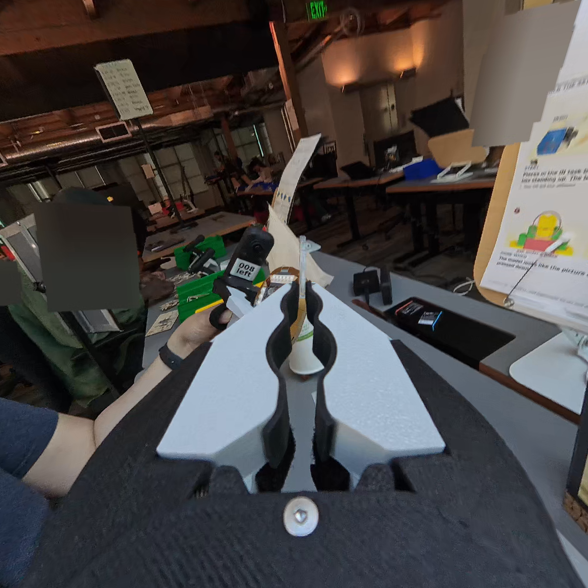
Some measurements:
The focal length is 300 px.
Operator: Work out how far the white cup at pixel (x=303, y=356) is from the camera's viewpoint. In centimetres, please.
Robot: 54.4 cm
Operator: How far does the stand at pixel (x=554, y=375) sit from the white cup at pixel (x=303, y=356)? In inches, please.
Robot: 15.1 in
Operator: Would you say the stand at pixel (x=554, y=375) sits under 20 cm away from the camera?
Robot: no
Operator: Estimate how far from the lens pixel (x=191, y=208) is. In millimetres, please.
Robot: 4701 mm
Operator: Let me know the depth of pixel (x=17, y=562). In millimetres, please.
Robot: 289 mm
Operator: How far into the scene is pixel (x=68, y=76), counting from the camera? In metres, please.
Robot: 4.060 m
